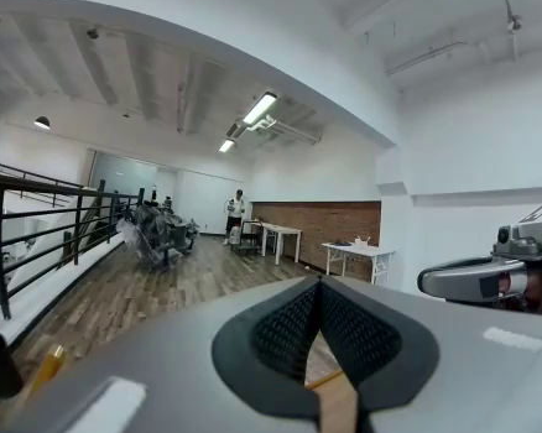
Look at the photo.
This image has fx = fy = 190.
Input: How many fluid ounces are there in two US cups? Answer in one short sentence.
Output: There are 16 US fluid ounces in two US cups.
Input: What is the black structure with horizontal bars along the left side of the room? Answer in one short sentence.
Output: It is a metal railing.
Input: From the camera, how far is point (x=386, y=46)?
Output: 1.43 m
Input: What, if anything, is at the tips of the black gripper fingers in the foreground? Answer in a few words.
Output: A flat, tan wood-coloured piece
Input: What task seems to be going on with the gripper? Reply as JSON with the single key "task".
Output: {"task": "handling a flat tan piece at a grey surface with the gripper"}
